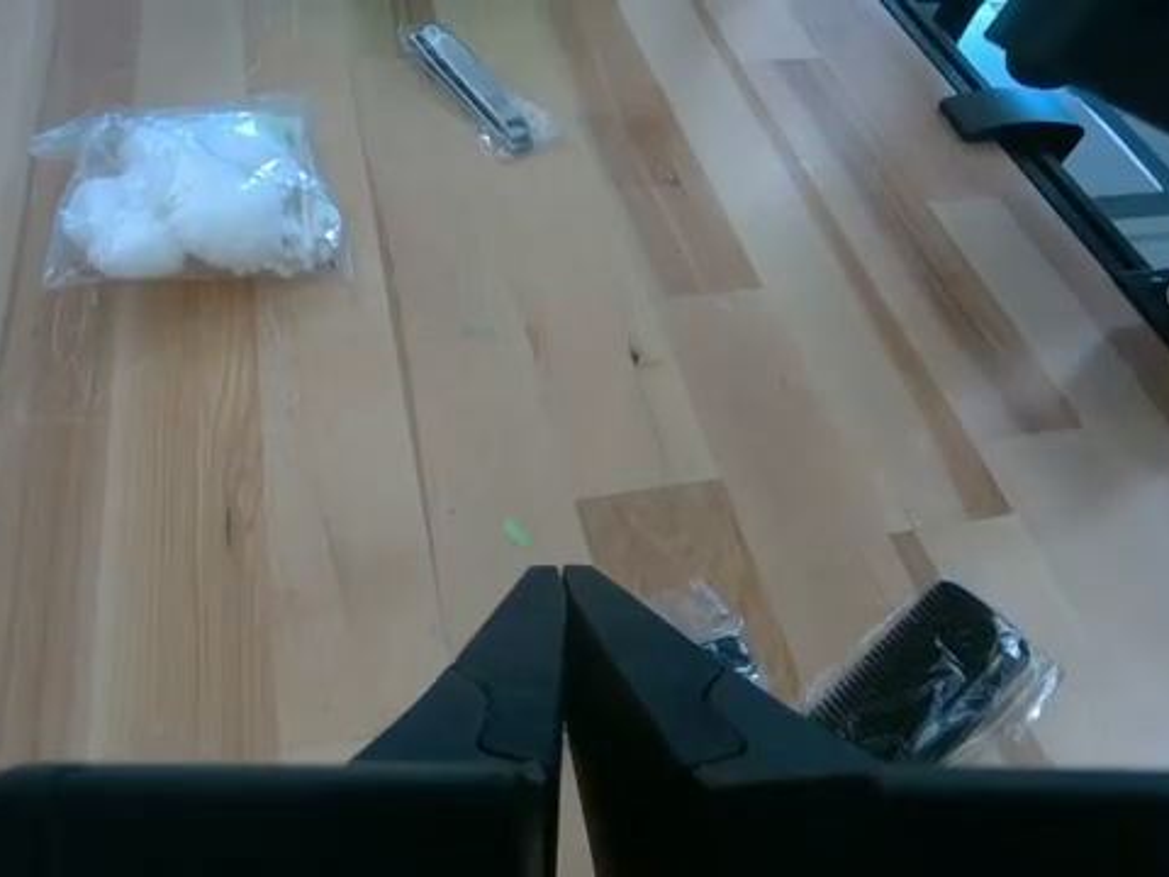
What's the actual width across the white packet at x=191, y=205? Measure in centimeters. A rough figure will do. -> 8
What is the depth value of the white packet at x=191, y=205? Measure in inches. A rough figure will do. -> 10
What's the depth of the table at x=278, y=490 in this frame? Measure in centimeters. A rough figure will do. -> 23
